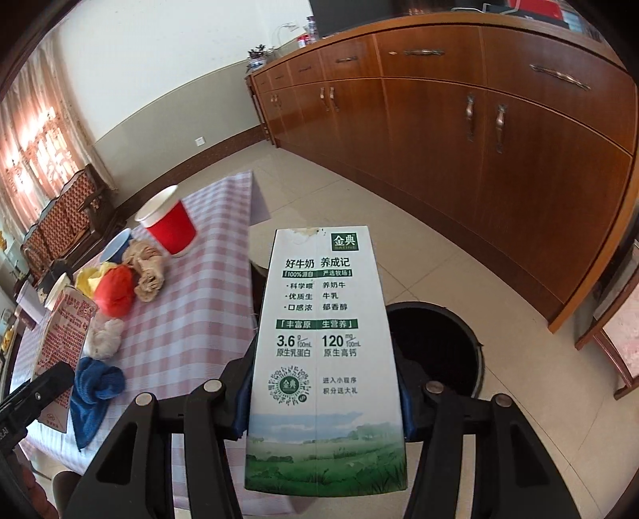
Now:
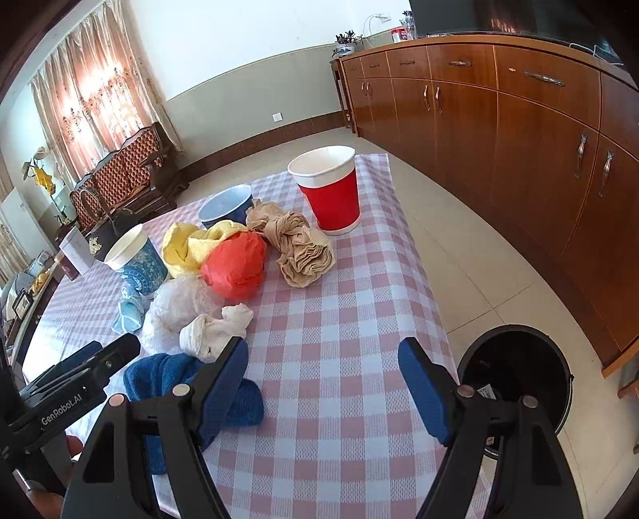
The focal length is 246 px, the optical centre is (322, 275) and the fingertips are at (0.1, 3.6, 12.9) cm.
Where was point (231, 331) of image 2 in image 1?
[108, 337]
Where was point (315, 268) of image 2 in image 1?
[152, 285]
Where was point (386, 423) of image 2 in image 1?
[177, 389]
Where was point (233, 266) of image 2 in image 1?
[105, 293]
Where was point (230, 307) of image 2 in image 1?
[107, 321]
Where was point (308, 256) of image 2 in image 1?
[147, 278]
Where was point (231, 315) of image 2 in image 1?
[107, 327]
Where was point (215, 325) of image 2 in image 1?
[99, 334]
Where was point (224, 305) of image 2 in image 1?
[106, 321]
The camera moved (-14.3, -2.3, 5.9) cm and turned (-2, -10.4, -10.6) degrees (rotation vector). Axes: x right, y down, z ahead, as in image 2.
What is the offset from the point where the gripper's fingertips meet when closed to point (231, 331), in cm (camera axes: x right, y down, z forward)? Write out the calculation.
Same point in image 1: (108, 337)
Lens distortion: too large to triangulate
Depth ≈ 17.7 cm
Right of the camera ≈ -7.0 cm
Down from the camera ≈ 4.4 cm
Offset = (right, down, depth) - fingertips = (-7.0, 4.4, 17.7) - (0.1, 3.6, 12.9) = (-7.1, 0.8, 4.8) cm
Between the fingers? no
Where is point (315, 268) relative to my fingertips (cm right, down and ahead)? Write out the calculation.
Same point in image 1: (152, 285)
Lens distortion: too large to triangulate
Depth ≈ 20.7 cm
Right of the camera = (x - centre x) × depth / focal length = (315 - 322) × 20.7 / 246 = -0.6 cm
Down from the camera = (y - centre y) × depth / focal length = (268 - 275) × 20.7 / 246 = -0.6 cm
Offset = (right, down, depth) - fingertips = (-0.6, -0.6, 20.7) - (0.1, 3.6, 12.9) = (-0.7, -4.2, 7.8) cm
Between the fingers? no
